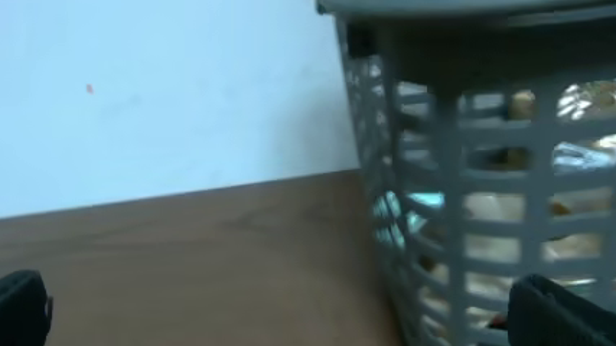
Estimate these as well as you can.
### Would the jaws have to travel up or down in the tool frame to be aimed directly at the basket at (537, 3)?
Up.

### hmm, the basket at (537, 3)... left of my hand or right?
Right.

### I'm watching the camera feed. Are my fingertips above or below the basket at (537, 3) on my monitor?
Below.

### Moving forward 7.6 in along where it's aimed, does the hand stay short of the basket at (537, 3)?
No.

